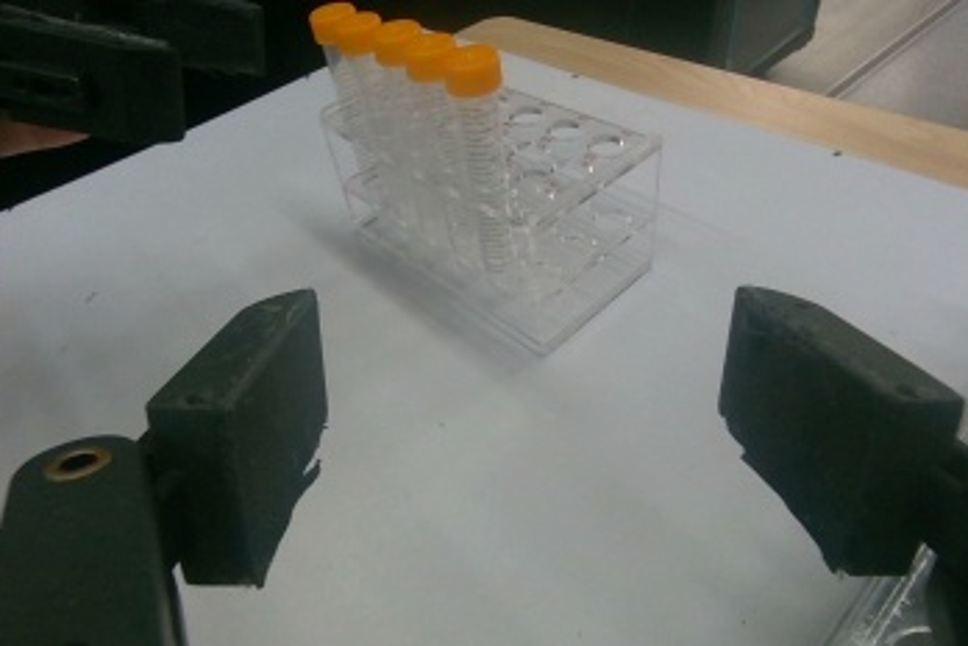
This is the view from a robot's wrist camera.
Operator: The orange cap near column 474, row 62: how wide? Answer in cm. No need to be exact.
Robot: 2 centimeters
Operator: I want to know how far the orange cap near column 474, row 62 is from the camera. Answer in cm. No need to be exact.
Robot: 21 centimeters
